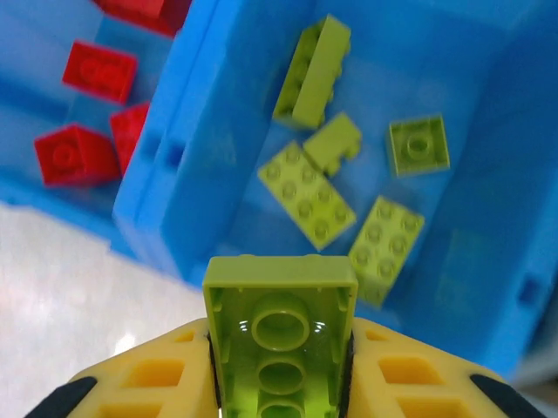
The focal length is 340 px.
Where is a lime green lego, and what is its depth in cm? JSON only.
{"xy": [277, 309], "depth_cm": 7.1}
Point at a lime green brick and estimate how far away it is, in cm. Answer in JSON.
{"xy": [310, 200], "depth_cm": 21.7}
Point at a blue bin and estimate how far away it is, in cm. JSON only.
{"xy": [475, 63], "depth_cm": 22.4}
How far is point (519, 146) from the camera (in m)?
0.152
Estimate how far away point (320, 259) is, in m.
0.077
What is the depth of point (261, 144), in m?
0.241
